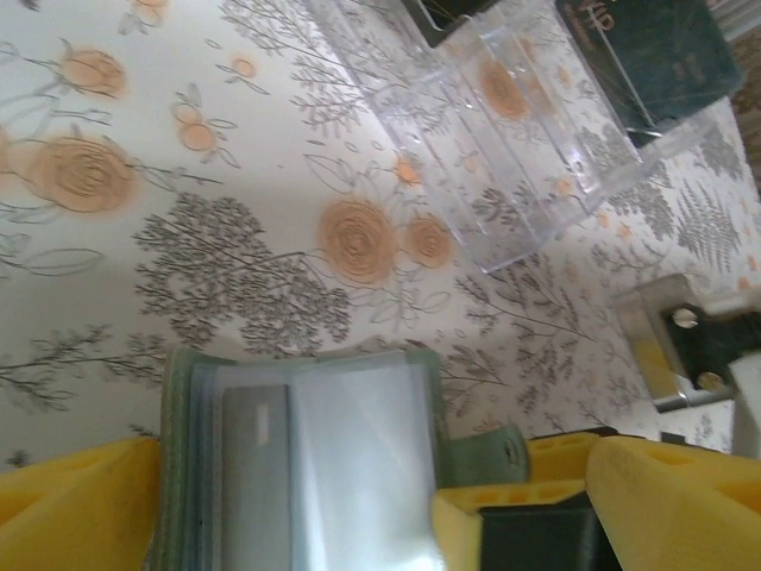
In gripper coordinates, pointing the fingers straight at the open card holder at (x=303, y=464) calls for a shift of 1.2 inches left and 2.2 inches down.
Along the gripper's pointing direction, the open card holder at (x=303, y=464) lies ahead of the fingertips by 1.9 inches.
